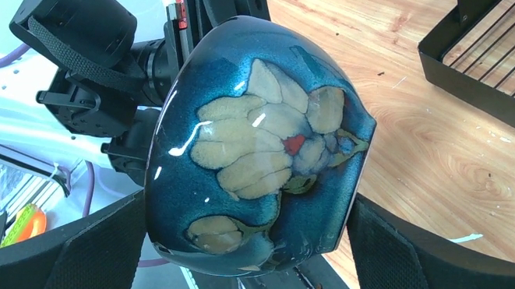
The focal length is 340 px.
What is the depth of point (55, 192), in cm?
73.9
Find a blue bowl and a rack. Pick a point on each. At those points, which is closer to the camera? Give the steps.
Blue bowl: pixel (266, 126), depth ~ 11.3 cm
Rack: pixel (507, 50), depth ~ 35.5 cm
Depths: 11.3 < 35.5
Closer to the camera: blue bowl
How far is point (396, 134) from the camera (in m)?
0.383
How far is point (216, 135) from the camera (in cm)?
11.0
